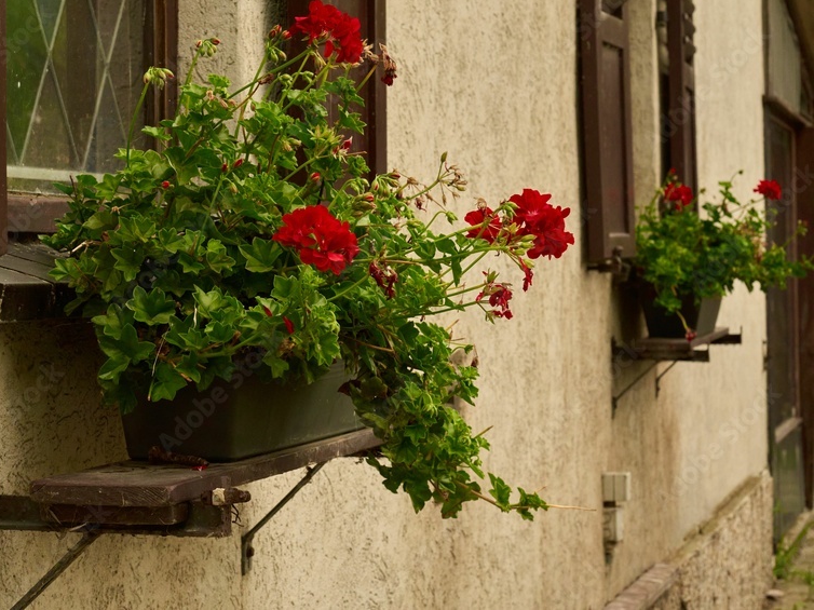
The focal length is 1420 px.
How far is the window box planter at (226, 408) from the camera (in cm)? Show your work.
Edges: (127, 452), (350, 399)
True size ≈ 33.2 cm
Size in the image = √((350 − 127)² + (452 − 399)²) = 229 px
Depth = focal length × true size ÷ size in the image = 1420 × 33.2 ÷ 229 = 205.9 cm
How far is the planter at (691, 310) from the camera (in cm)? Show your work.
Edges: (638, 298), (719, 313)
True size ≈ 32.6 cm
Size in the image = √((719 − 638)² + (313 − 298)²) = 82 px
Depth = focal length × true size ÷ size in the image = 1420 × 32.6 ÷ 82 = 564.5 cm
